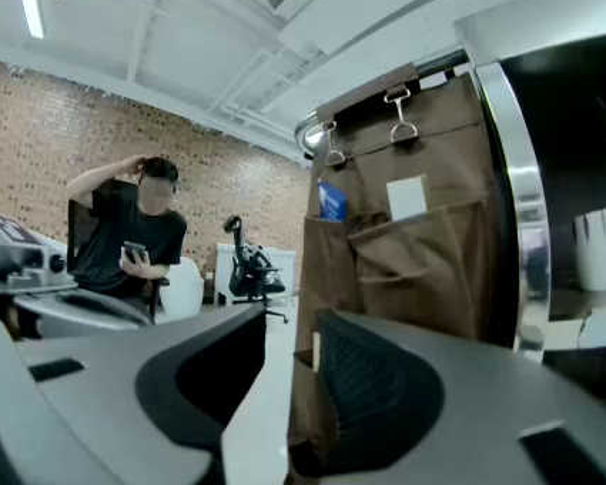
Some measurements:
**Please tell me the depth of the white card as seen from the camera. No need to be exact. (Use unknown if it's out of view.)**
0.16m

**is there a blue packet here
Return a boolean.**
true

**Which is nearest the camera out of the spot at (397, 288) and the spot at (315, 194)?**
the spot at (397, 288)

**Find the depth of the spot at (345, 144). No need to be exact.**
0.28m

